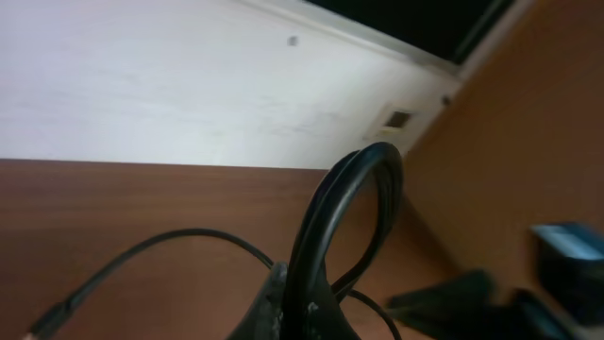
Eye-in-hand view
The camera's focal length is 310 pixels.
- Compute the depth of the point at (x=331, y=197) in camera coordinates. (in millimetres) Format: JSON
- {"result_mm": 84}
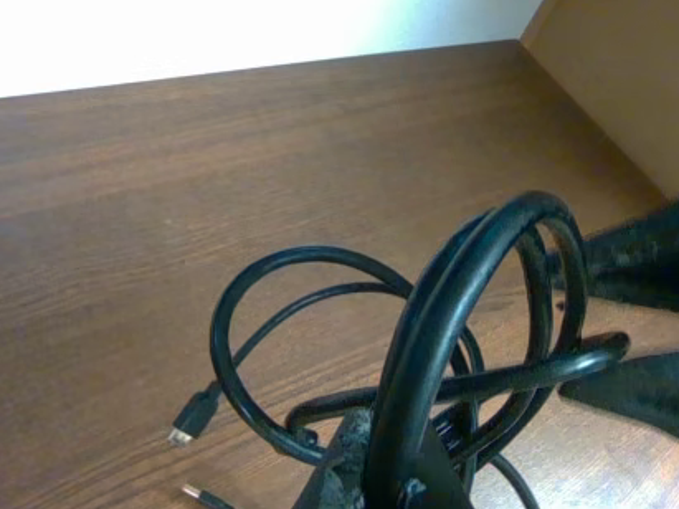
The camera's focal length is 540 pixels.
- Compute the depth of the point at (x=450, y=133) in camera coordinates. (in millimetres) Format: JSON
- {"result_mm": 742}
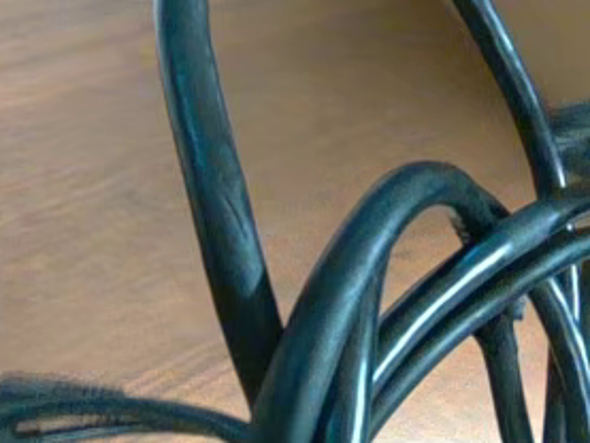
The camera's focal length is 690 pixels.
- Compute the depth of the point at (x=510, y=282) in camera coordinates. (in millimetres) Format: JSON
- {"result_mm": 99}
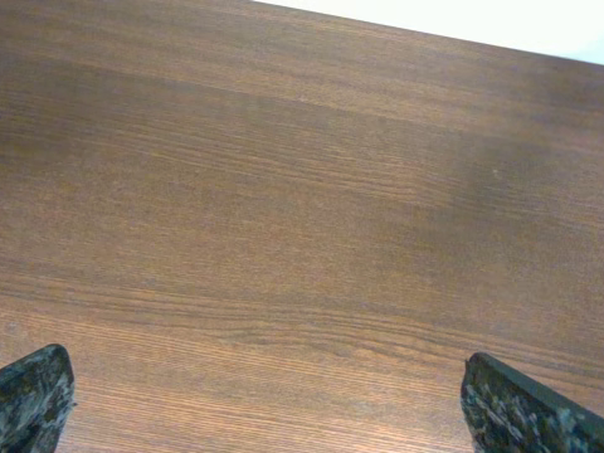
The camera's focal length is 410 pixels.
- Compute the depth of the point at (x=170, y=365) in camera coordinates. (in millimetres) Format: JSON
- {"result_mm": 355}
